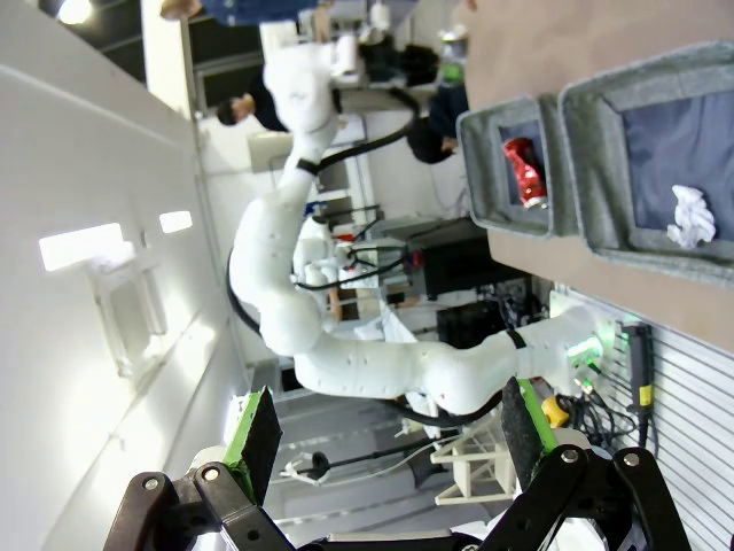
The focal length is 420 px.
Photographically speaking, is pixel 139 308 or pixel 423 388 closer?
pixel 423 388

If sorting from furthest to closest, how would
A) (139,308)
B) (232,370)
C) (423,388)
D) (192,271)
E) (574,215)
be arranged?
(232,370) > (192,271) > (139,308) > (423,388) > (574,215)

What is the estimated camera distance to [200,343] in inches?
168.67

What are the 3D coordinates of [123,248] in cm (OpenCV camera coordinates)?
(-189.5, -29.2, 293.4)

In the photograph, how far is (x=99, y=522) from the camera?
5.512 ft

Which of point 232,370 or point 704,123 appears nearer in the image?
point 704,123

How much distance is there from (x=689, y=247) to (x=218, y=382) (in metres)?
4.817

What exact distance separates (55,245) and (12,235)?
0.419 m

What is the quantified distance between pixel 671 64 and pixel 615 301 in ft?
1.204

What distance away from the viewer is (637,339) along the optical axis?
65.0cm

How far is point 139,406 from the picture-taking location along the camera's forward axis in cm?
259.0

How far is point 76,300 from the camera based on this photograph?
84.44 inches

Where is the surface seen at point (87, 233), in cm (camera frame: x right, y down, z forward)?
(-188.5, -35.5, 242.5)

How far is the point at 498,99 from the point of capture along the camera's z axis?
2.481 feet

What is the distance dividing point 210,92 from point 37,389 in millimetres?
4880

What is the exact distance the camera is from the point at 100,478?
1865mm

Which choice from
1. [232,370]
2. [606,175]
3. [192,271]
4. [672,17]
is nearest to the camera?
[672,17]

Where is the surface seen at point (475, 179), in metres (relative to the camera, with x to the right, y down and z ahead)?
(0.228, -0.216, 0.821)

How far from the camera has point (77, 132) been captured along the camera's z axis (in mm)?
2386

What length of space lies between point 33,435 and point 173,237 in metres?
3.003

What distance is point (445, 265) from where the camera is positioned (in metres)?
2.005

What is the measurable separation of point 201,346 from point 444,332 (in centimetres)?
265.8

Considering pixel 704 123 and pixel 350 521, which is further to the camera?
pixel 350 521
